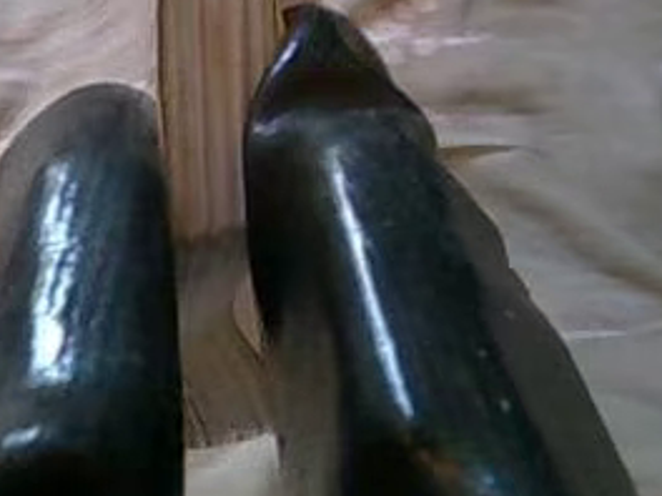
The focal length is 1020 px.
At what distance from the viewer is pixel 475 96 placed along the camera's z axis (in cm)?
42.6

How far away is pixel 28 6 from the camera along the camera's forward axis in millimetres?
467

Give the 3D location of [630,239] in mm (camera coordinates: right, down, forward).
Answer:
(108, -5, 392)

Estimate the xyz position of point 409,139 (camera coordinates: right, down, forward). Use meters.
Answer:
(0.006, -0.008, 0.076)

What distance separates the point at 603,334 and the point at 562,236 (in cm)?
3.9

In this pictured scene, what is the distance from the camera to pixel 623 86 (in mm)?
424

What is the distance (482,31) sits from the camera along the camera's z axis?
0.444 metres

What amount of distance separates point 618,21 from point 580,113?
0.177ft

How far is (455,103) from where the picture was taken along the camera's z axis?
425mm

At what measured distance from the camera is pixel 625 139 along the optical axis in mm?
412

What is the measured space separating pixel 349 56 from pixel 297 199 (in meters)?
0.019

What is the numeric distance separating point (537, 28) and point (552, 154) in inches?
2.62

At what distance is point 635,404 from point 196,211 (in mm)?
306

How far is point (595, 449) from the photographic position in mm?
69

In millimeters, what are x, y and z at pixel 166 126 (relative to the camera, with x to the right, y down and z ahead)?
(-15, -11, 87)

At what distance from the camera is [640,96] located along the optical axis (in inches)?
16.58

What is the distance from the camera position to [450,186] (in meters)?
0.074
